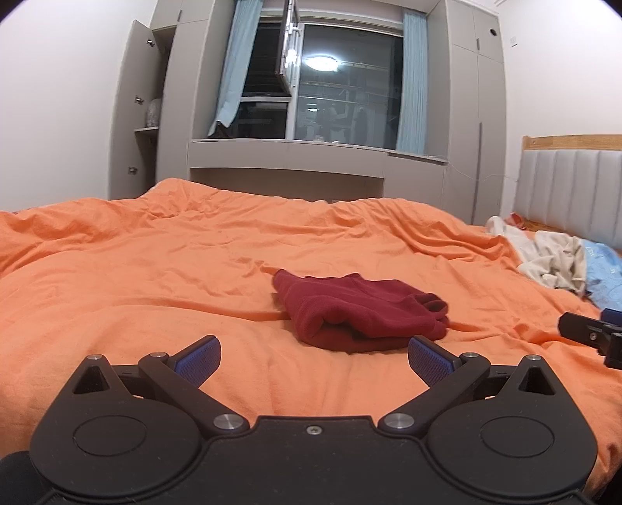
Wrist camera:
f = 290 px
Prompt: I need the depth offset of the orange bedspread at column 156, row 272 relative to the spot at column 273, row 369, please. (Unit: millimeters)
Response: 301

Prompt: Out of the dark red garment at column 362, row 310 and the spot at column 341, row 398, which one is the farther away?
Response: dark red garment at column 362, row 310

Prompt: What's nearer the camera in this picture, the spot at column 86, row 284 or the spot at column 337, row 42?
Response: spot at column 86, row 284

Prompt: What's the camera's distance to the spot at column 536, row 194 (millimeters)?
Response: 1217

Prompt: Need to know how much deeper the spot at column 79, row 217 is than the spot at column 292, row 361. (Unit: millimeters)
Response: 335

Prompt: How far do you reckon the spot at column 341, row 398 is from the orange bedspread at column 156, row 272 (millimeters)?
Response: 467

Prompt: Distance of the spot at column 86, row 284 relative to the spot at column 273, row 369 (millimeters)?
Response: 372

